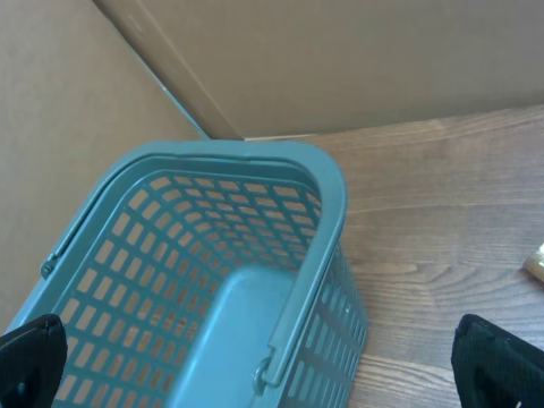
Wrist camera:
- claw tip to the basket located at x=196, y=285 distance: 44.7 cm
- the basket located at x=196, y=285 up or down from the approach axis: down
